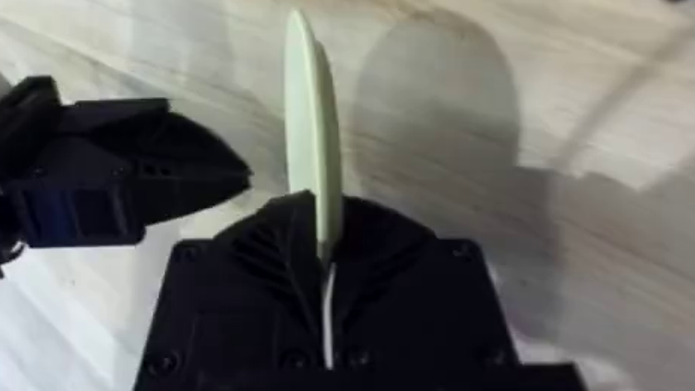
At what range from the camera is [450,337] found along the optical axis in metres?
0.123

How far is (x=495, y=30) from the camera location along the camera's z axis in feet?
0.814

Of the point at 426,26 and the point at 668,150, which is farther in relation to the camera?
the point at 426,26

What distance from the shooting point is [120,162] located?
0.799 ft

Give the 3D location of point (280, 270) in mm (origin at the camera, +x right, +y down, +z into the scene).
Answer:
(-18, 20, 145)

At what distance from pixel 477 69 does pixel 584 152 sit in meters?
0.060

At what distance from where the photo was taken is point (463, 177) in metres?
0.269

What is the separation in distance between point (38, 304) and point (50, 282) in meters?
0.042

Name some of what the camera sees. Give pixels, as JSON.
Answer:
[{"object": "cream plate", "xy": [313, 128]}]

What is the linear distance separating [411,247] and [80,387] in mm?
493

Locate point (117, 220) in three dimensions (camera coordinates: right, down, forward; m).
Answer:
(-0.103, 0.011, 0.243)

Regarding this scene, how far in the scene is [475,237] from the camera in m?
0.270

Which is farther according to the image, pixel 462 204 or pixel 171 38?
pixel 171 38

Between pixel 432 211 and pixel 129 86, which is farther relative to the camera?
pixel 129 86

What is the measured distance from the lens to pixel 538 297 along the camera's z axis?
25.8 centimetres

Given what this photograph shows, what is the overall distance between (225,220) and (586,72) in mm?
246

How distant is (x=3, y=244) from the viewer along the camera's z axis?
0.784ft

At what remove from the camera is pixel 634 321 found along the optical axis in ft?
0.776
